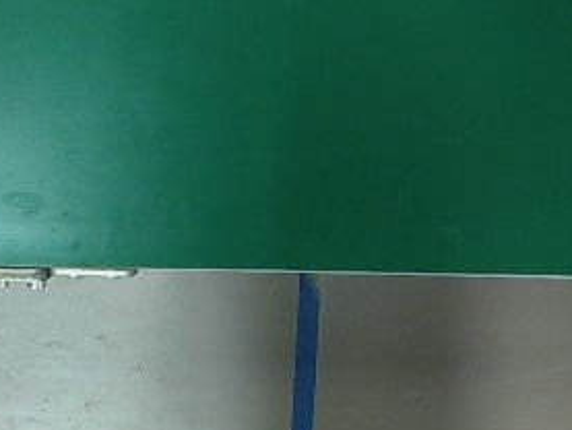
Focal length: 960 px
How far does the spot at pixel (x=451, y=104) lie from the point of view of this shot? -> About 37.1 centimetres
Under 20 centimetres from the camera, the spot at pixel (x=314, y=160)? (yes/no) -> No
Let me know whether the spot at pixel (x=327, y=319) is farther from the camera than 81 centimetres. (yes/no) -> No
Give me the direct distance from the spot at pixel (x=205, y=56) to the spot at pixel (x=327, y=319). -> About 14.5 centimetres
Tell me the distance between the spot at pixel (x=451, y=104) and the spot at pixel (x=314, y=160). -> About 5.7 centimetres
